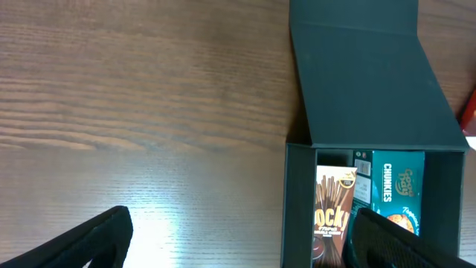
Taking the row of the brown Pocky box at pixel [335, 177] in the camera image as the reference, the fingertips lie below it.
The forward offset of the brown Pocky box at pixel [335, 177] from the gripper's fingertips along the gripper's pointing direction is 18.3 cm.
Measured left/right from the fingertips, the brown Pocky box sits 12.2 cm right.
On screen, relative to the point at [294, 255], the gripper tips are higher.
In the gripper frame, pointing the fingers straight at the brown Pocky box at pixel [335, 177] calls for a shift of 12.2 cm right and 11.4 cm down.
